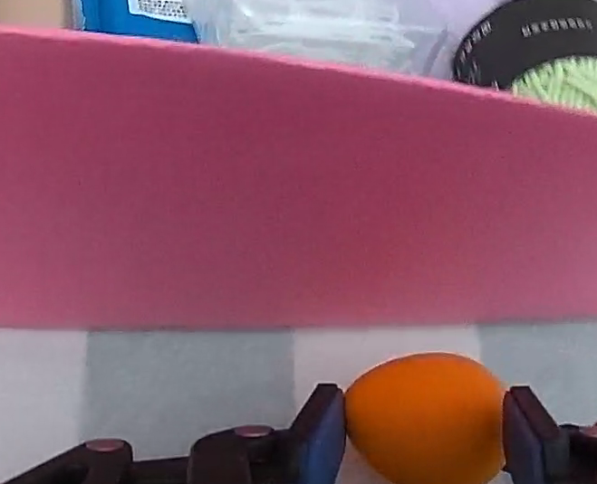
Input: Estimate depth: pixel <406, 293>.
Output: about 20.2 centimetres
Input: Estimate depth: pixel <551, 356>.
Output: about 23.5 centimetres
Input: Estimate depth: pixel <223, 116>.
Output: about 12.6 centimetres
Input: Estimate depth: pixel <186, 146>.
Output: about 13.1 centimetres
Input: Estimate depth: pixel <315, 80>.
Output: about 12.0 centimetres
